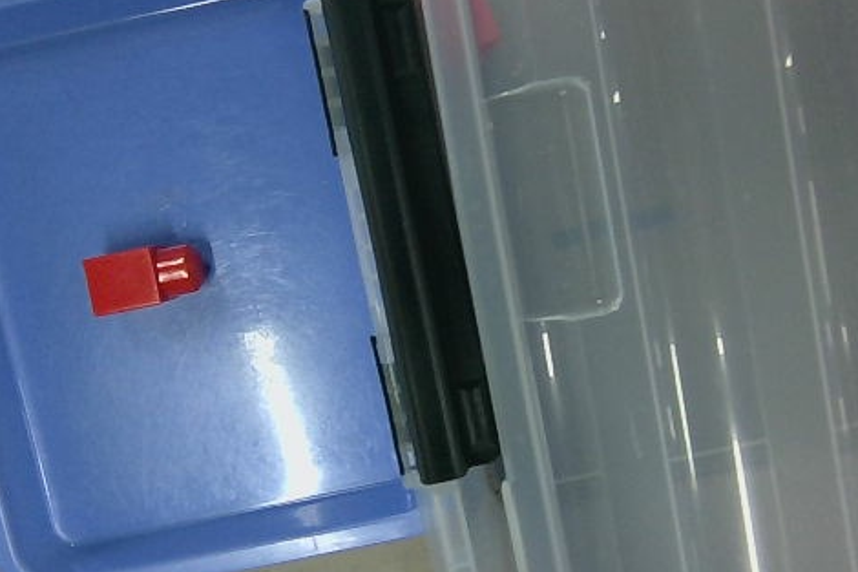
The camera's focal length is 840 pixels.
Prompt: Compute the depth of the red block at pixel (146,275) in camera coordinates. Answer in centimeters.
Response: 44.3

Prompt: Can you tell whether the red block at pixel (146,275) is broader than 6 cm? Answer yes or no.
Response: No

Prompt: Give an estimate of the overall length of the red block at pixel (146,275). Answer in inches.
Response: 2.4

